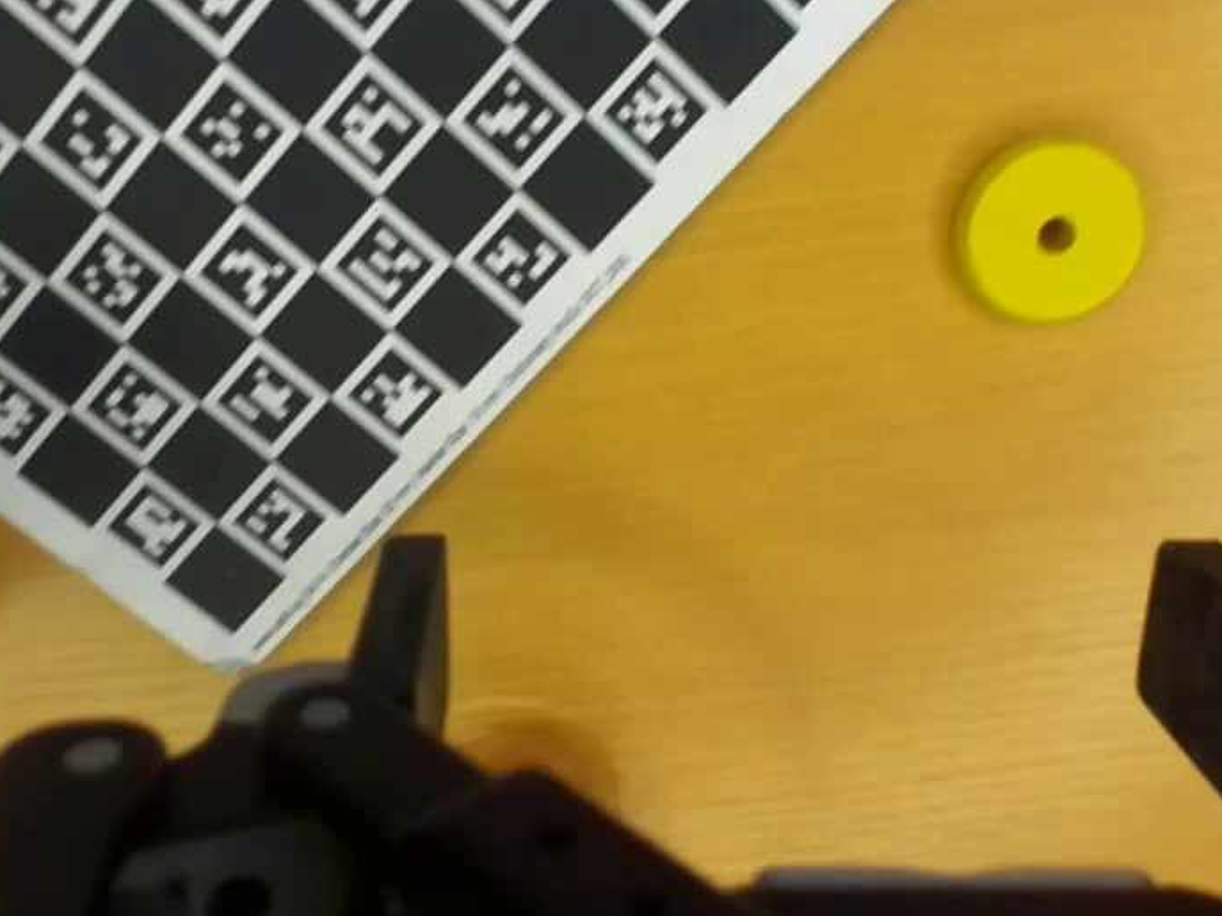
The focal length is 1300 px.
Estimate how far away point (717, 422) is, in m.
0.288
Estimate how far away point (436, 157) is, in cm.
26.3
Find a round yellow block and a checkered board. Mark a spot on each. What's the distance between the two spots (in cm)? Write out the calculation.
Round yellow block: at (1052, 207), depth ≈ 26.0 cm
Checkered board: at (159, 96), depth ≈ 25.9 cm
Difference in the image plane ≈ 17.9 cm
Depth difference = 26.0 − 25.9 = 0.1 cm
Straight-line distance = √(difference in the image plane² + depth difference²) = √(17.9² + 0.1²) = 17.9 cm
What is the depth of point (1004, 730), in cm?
30.9
